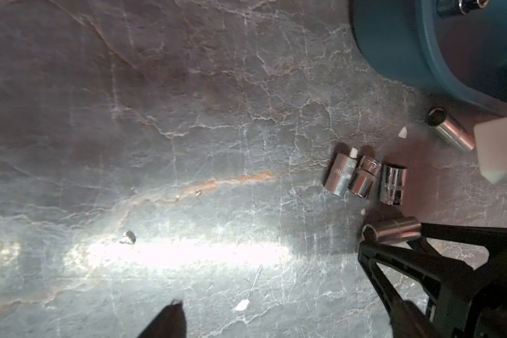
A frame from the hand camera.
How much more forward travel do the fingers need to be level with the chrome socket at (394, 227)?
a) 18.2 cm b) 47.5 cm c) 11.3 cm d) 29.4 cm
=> c
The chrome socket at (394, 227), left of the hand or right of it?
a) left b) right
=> b
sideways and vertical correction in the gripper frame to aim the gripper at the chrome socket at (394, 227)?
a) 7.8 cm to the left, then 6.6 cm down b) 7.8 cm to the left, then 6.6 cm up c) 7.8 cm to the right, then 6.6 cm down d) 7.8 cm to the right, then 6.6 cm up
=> c
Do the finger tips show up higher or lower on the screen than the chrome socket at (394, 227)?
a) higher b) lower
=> b
